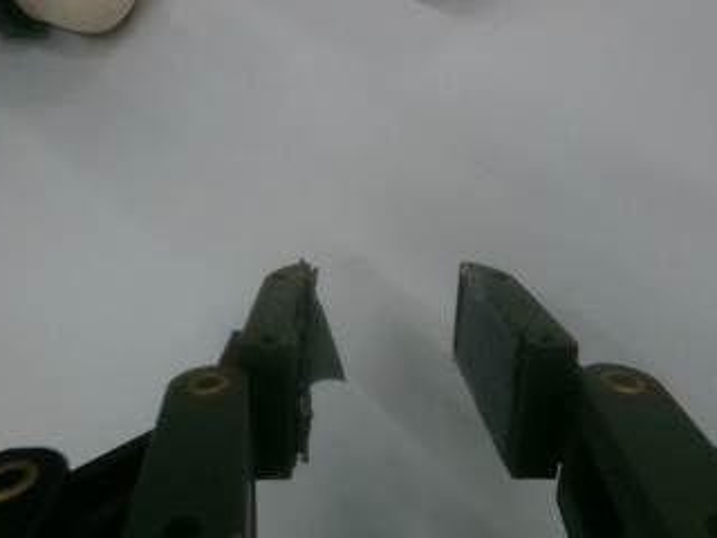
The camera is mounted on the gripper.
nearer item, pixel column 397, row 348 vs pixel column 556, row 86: pixel column 397, row 348
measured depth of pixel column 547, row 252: 6in
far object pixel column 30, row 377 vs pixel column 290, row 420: pixel column 30, row 377
